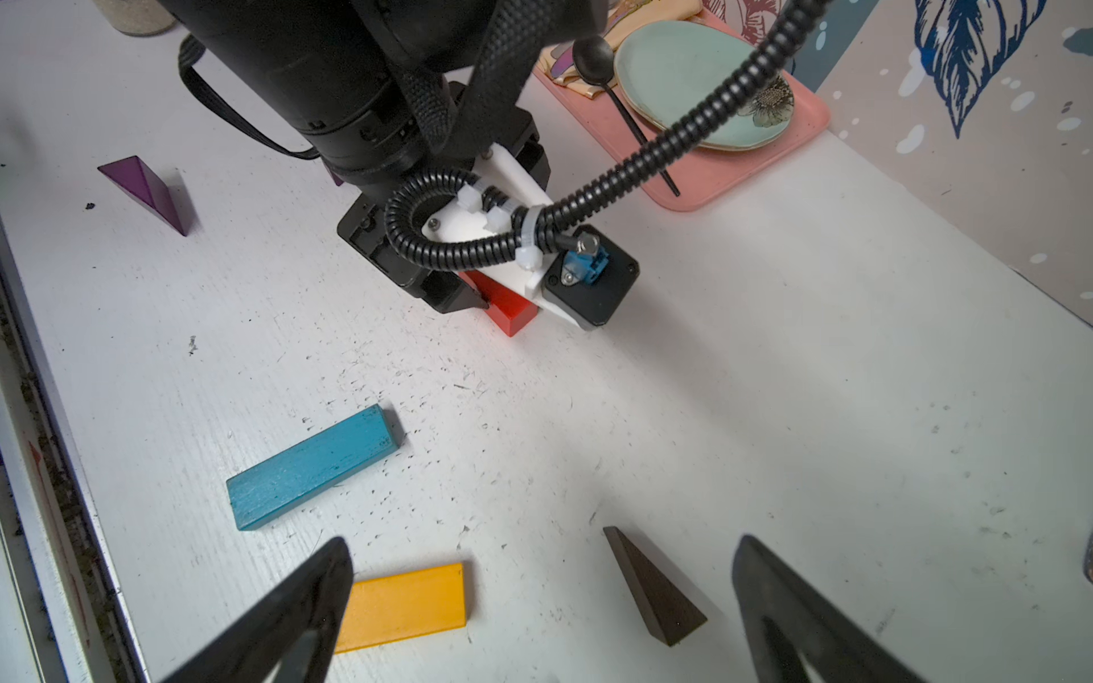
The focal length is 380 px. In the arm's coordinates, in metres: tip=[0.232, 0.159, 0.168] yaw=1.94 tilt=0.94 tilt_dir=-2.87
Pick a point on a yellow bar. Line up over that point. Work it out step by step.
Yellow bar: at (407, 605)
Going straight down, the gripper lands at: (511, 551)
Gap right in the image: about -0.056 m
Gap up in the image: about -0.025 m
Image right, in the arm's axes = (cos(yaw), sin(yaw)) = (cos(1.94), sin(1.94)) = (-0.361, 0.933)
Image up, in the arm's axes = (-sin(yaw), cos(yaw)) = (-0.933, -0.361)
Move = gap right * image right + gap up * image up = -0.056 * (-0.361, 0.933) + (-0.025) * (-0.933, -0.361) = (0.044, -0.043) m
Goal = tip + move = (0.232, 0.159) + (0.044, -0.043) = (0.276, 0.116) m
Length of the move = sqrt(0.044^2 + (-0.043)^2) = 0.062 m
Lined up before moving (within 0.02 m)? 0.062 >= 0.02, so no
